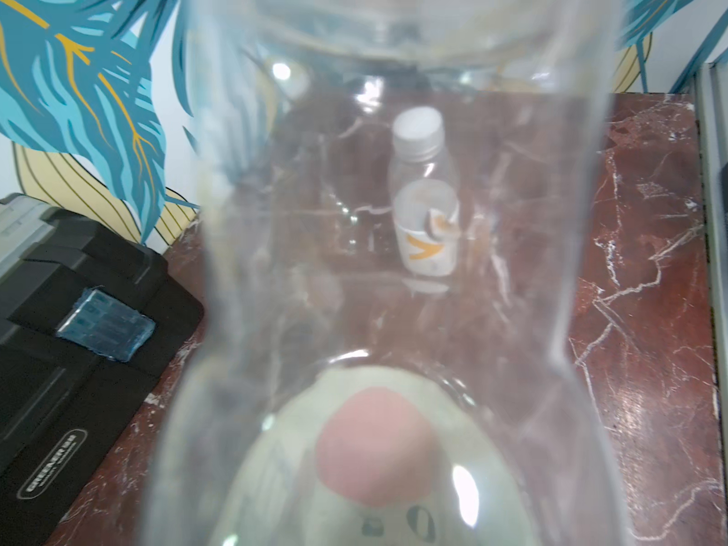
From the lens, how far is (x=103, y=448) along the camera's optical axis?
35.2cm

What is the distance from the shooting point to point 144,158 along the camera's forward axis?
50.7cm

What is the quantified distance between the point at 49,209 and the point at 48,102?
0.650 ft

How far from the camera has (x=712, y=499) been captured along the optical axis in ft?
0.739

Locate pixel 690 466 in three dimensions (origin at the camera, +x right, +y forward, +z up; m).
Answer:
(0.261, 0.237, -0.145)

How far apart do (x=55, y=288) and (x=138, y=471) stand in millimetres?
201

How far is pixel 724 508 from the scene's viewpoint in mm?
222

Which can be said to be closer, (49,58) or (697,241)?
(697,241)

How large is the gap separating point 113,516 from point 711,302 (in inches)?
25.10

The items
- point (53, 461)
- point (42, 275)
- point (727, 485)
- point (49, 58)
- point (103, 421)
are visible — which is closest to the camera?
point (727, 485)

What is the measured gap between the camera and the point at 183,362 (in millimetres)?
403

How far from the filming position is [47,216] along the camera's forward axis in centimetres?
30.3

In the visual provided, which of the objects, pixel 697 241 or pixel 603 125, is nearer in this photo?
pixel 697 241

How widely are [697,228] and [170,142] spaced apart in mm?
754

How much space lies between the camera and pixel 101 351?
31.2cm

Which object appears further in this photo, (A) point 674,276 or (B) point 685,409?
(A) point 674,276

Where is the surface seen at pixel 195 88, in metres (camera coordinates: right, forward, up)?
(-0.201, 0.372, 0.207)

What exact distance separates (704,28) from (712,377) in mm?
487

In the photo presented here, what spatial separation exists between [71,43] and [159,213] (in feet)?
0.751

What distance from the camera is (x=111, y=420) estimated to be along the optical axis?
13.79 inches

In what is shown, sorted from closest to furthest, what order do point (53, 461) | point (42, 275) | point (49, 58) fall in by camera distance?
point (42, 275), point (53, 461), point (49, 58)

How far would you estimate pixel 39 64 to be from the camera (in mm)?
389

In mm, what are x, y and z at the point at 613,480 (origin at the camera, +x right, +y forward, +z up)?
(203, 244, -158)
